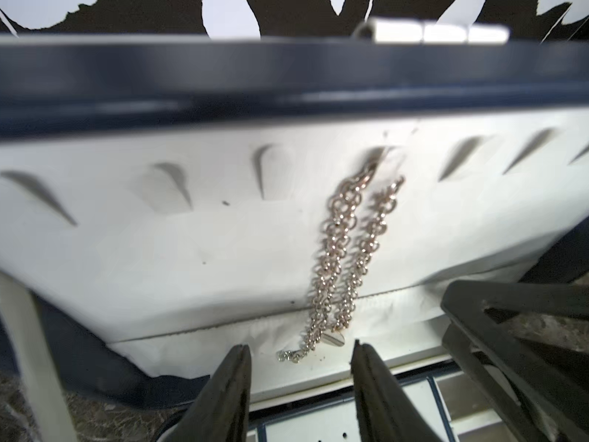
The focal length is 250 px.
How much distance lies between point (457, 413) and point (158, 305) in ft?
0.591

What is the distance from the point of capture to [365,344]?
8.9 centimetres

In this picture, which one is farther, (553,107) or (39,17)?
(39,17)

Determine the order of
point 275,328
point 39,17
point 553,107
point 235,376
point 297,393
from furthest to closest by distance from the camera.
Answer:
point 39,17 > point 297,393 > point 275,328 > point 235,376 > point 553,107

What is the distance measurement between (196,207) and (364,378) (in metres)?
0.070

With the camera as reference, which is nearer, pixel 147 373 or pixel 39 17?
pixel 147 373

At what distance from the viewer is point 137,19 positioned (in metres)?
0.299

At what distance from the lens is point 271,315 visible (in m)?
0.120

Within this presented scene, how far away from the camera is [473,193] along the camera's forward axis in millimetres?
76

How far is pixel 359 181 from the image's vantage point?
6.6 centimetres

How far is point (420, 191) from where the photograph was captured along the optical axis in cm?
7.2

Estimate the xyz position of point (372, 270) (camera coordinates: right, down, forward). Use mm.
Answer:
(33, 19, 104)

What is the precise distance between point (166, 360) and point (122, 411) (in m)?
0.115

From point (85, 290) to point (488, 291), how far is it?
0.149 meters

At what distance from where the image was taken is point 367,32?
5.4 cm

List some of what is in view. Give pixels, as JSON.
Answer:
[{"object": "jewelry chain", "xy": [330, 246]}]

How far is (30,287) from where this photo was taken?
75 millimetres

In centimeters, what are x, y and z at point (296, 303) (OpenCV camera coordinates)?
(0.1, 3.6, 11.6)
